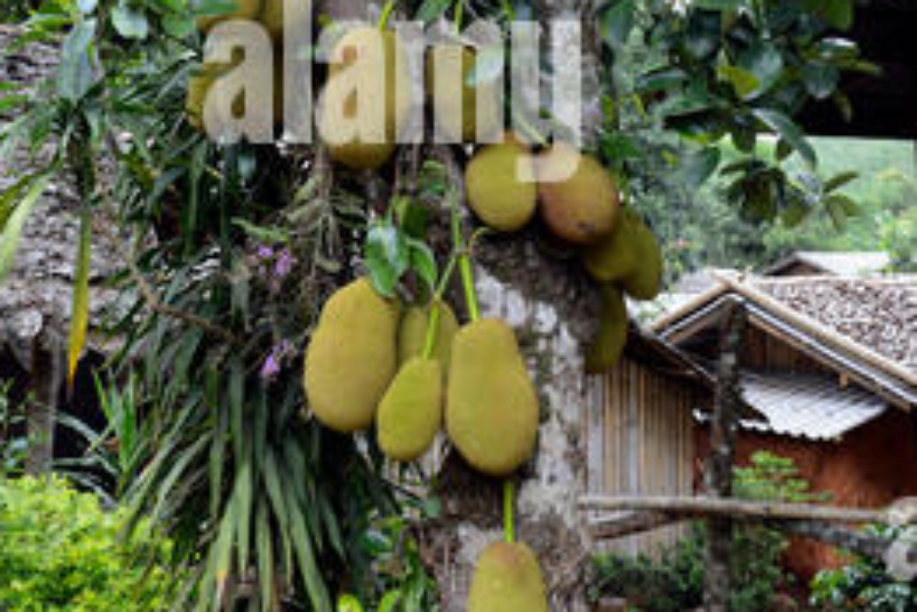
(1) Of the point at x=288, y=554 and the large green jackfruit at x=491, y=400, which has the smaller depth? Return JSON.
Solution: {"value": "large green jackfruit at x=491, y=400"}
(2) How much distance lies between the large green jackfruit at x=491, y=400 and the cluster of jackfruit at x=575, y=225, point to point? [meters] Return JSON.
Solution: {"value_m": 0.45}
(3) Which is nearer in depth, the point at x=225, y=414 or the cluster of jackfruit at x=575, y=225? Return JSON.
Solution: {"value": "cluster of jackfruit at x=575, y=225"}
(4) Check whether the distance from the camera to the point at x=687, y=57 is below 2 m. Return JSON.
Solution: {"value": false}
(5) From where this photo was taken, how far away is the point at x=239, y=194? [meters] Return JSON.
Solution: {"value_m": 4.61}
(6) How much distance lies between the point at x=225, y=414 and the point at x=239, y=194, point to point? [meters] Return JSON.
Solution: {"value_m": 0.78}
